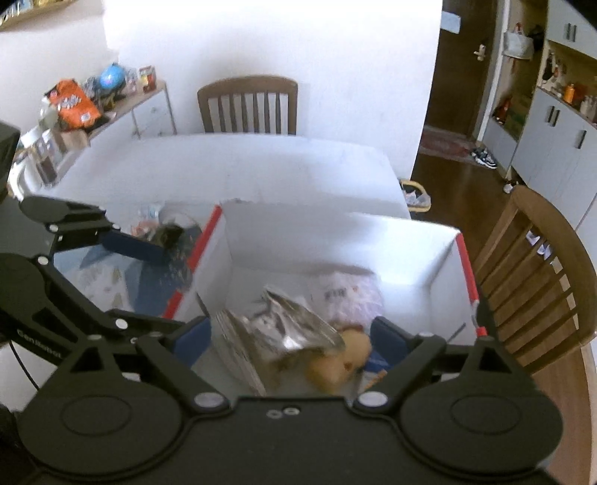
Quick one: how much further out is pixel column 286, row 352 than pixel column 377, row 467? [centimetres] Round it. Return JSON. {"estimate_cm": 20}
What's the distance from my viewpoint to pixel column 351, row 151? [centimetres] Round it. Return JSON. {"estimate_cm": 60}
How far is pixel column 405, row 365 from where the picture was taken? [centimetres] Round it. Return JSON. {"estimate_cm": 7}
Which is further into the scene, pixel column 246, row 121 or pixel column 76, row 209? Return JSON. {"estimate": "pixel column 246, row 121"}
